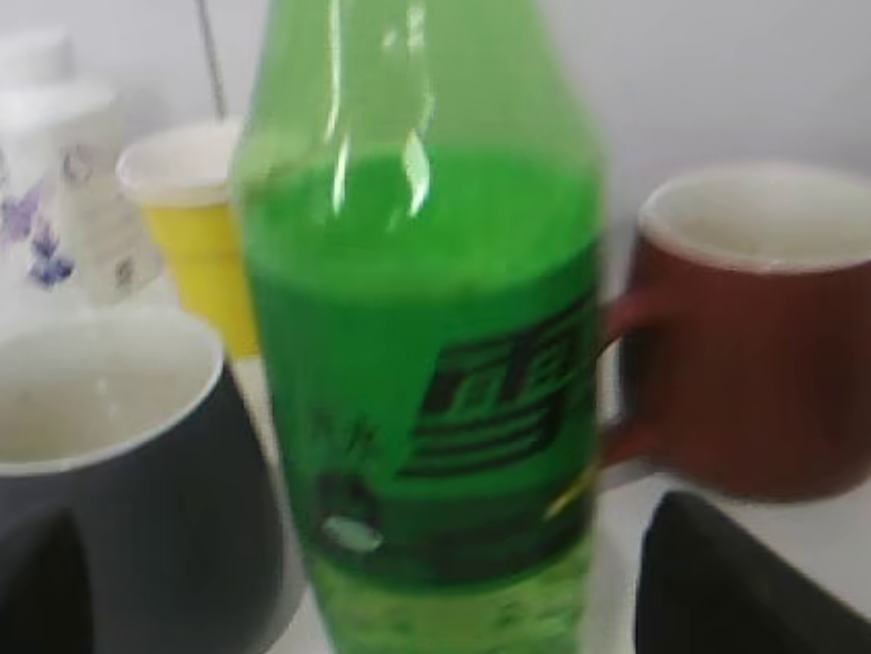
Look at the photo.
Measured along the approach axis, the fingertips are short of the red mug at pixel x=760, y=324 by 180 mm.
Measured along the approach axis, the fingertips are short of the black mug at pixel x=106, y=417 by 162 mm.
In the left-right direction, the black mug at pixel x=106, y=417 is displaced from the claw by 72 mm to the left.
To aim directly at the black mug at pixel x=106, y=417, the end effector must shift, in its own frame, down.
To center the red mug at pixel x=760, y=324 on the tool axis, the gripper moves 121 mm to the right and 40 mm down.
